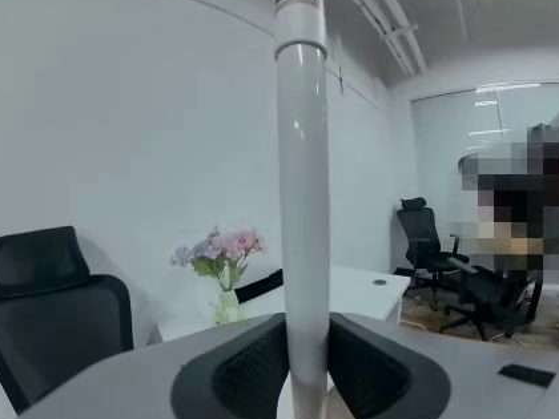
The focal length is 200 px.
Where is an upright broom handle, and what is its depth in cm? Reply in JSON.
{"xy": [300, 141], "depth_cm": 7.9}
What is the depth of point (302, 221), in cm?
8.2
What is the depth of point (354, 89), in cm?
158.1
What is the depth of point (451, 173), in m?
2.005
